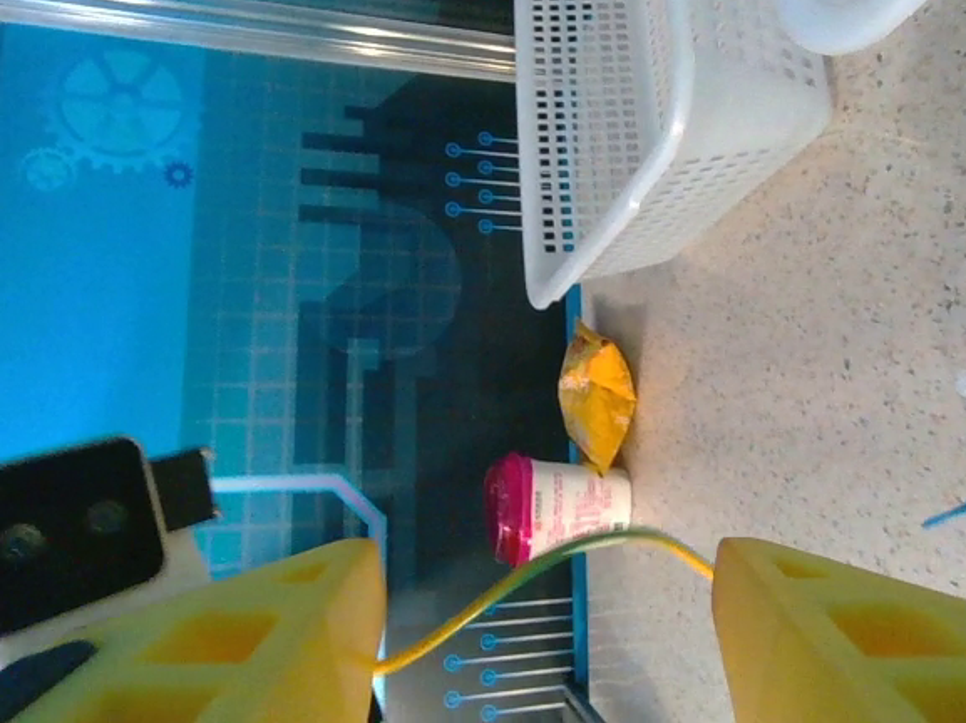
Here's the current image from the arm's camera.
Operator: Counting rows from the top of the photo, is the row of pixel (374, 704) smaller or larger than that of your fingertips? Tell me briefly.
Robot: The row number is larger for pixel (374, 704).
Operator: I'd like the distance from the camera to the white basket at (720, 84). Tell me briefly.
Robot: Roughly 26.9 cm.
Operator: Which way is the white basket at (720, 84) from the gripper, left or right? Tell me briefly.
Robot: The answer is right.
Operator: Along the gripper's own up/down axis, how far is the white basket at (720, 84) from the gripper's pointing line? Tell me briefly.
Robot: 4.4 cm up in the wrist view.
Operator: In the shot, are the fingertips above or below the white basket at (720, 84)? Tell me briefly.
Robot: In the shot, the fingertips are below the white basket at (720, 84).
